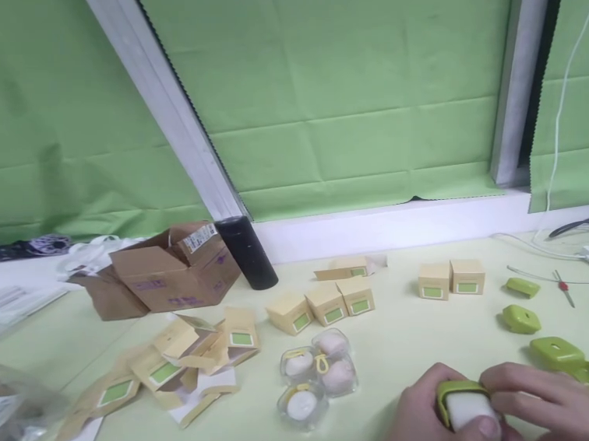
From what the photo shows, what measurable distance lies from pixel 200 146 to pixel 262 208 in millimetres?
236

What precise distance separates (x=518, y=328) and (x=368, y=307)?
23.0 centimetres

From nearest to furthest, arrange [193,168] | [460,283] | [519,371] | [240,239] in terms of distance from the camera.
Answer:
[519,371], [460,283], [240,239], [193,168]

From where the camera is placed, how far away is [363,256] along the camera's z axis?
55.4 cm

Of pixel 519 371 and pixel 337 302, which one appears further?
pixel 337 302

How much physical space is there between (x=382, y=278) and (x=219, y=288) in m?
0.36

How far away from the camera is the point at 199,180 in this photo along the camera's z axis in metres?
0.69

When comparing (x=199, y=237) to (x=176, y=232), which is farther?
(x=176, y=232)

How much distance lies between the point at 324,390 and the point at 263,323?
19.7 centimetres

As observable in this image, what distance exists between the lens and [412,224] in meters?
0.60

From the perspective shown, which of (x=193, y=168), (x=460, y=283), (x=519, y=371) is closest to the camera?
(x=519, y=371)

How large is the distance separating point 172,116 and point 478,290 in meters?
0.77

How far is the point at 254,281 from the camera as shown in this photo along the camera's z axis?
1.898 ft

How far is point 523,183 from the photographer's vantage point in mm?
571

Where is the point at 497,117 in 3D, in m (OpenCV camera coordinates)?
(0.486, -0.333, 0.534)

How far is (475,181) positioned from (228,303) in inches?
29.11

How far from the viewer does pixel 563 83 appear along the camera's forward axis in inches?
15.85

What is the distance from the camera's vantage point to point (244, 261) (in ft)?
1.82

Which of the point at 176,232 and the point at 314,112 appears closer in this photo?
the point at 314,112

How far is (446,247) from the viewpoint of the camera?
0.57 meters

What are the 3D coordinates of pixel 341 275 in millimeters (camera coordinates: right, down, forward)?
(102, 159, 519)

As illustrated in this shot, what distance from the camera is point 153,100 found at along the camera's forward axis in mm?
608

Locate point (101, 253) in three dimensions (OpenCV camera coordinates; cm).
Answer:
(-40.5, 9.9, 63.8)
